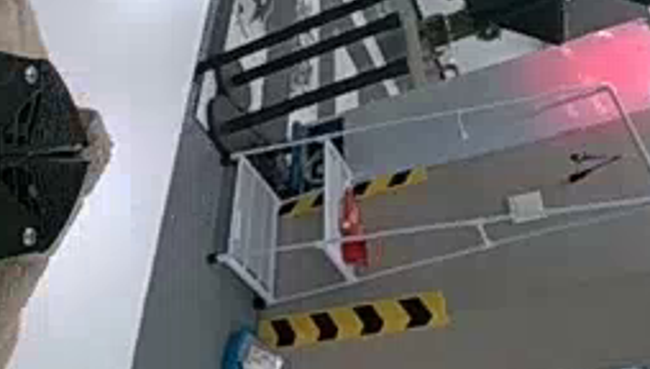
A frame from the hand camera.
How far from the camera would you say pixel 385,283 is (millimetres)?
2322

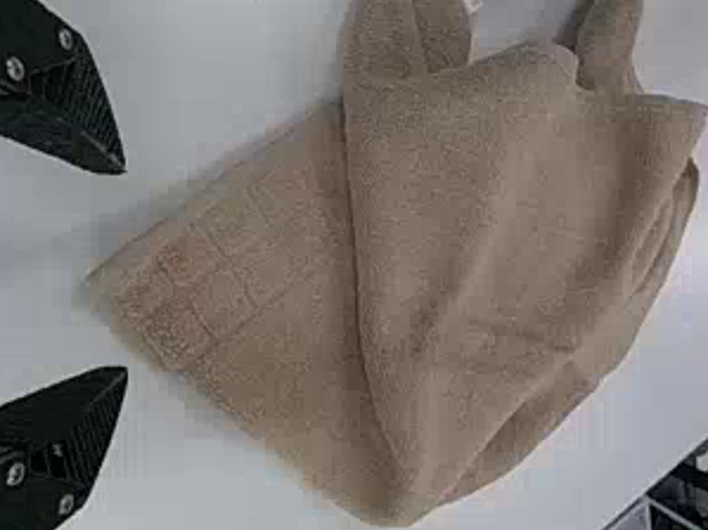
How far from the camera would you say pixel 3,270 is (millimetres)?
207

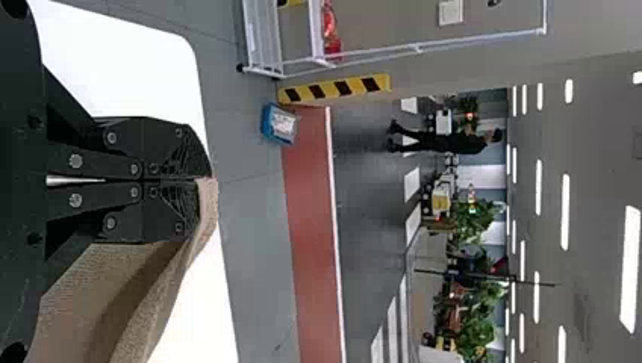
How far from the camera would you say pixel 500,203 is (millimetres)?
10672

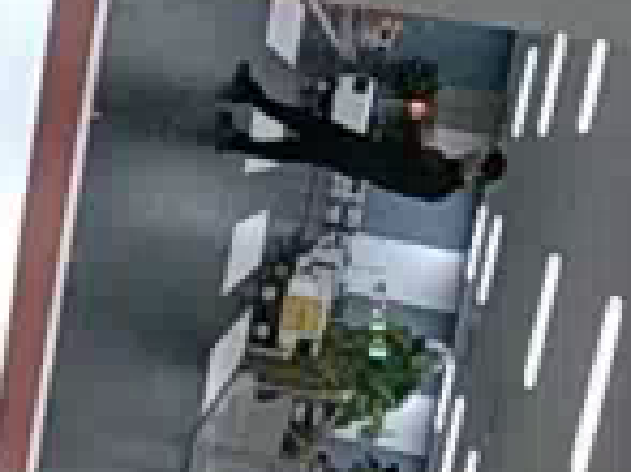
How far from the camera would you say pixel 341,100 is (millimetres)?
10636

